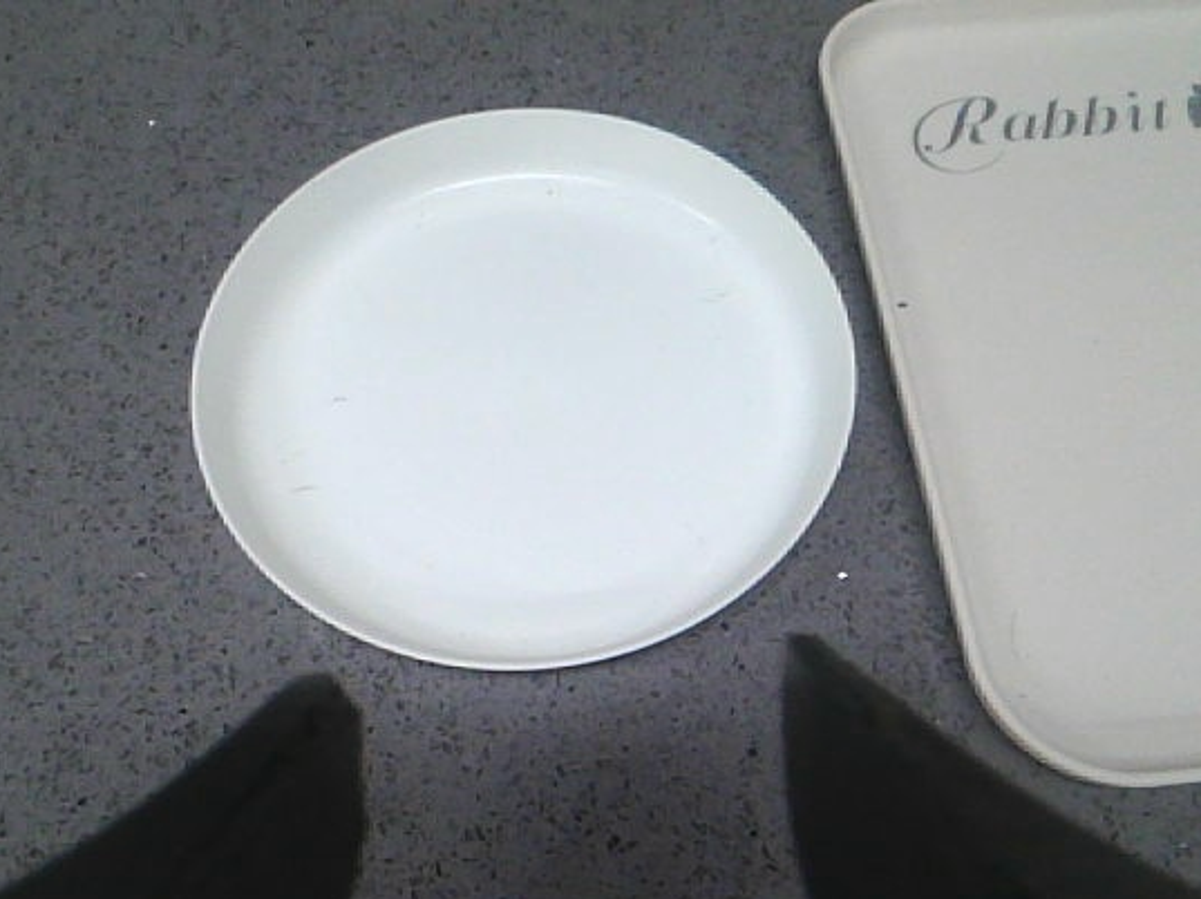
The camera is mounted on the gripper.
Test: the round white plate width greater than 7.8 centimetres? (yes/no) yes
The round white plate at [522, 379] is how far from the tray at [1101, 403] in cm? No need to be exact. 17 centimetres
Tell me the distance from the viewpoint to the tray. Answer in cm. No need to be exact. 31 centimetres
